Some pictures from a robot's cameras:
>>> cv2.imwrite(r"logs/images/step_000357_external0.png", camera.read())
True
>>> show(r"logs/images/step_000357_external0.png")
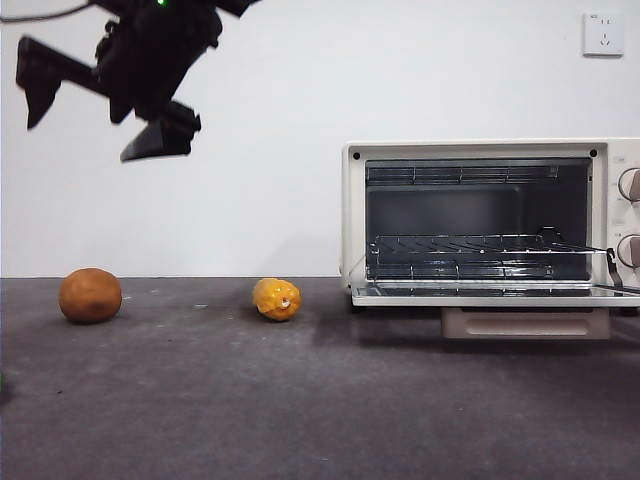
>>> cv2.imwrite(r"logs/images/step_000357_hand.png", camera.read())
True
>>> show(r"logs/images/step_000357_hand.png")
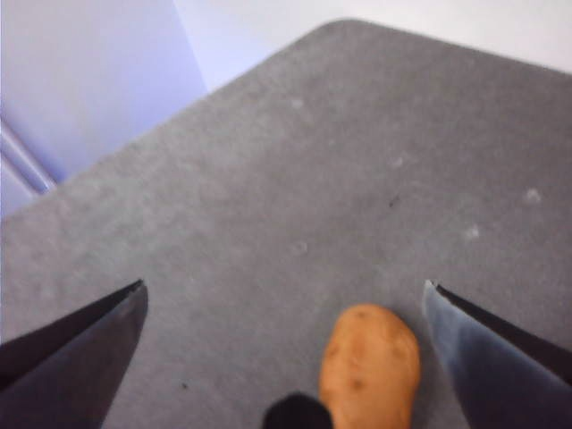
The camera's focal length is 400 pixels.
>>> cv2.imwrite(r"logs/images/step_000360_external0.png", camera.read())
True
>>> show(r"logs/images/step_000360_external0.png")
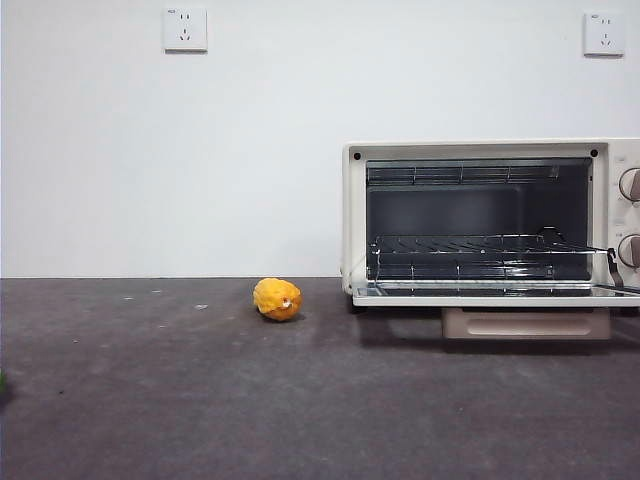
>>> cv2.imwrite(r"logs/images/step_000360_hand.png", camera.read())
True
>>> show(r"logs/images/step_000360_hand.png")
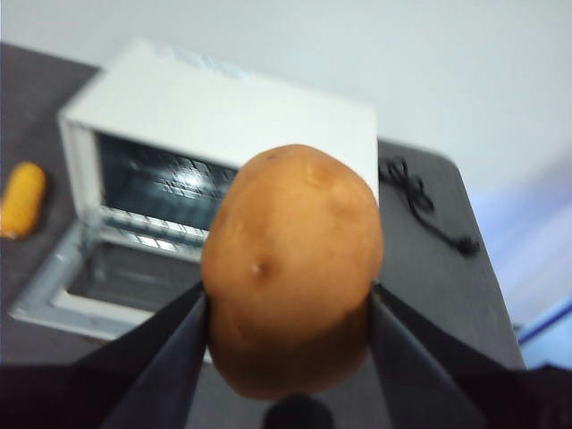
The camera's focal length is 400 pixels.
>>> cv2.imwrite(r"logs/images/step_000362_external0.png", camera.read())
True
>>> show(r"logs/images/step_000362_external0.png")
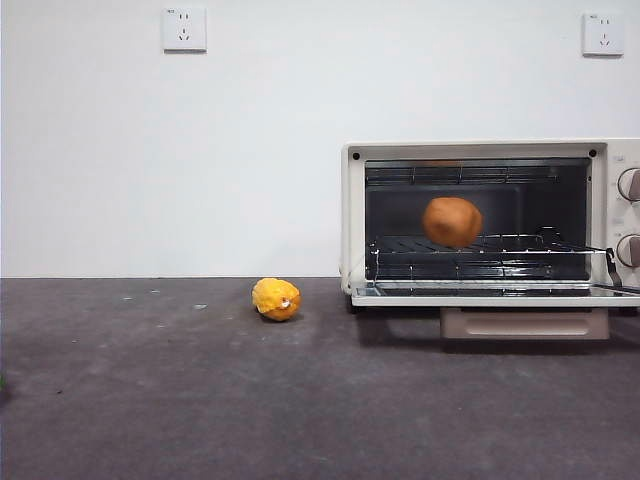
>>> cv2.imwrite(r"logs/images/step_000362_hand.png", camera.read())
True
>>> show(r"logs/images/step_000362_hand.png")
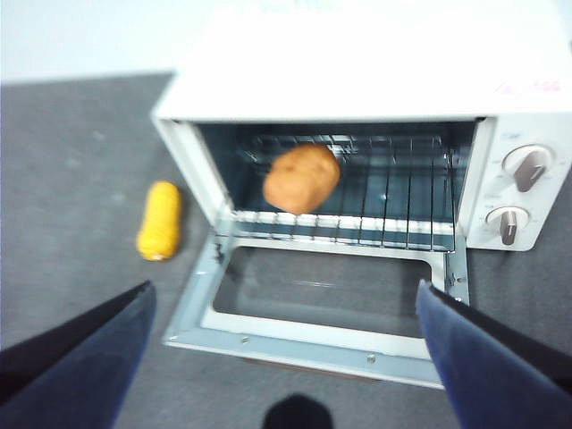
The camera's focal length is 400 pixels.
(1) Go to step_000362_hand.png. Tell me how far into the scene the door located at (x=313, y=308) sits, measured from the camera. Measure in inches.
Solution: The door located at (x=313, y=308) sits about 17.5 inches away.
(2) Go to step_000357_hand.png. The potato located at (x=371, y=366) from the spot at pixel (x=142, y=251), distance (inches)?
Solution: They're about 10.6 inches apart.
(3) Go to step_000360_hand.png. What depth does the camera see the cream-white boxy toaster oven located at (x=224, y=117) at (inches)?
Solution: 19.4 inches, roughly.
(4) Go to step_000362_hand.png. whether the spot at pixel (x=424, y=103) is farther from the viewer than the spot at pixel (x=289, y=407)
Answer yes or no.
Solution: No
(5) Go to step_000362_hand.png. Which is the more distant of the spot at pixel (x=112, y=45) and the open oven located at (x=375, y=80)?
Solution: The spot at pixel (x=112, y=45) is deeper.
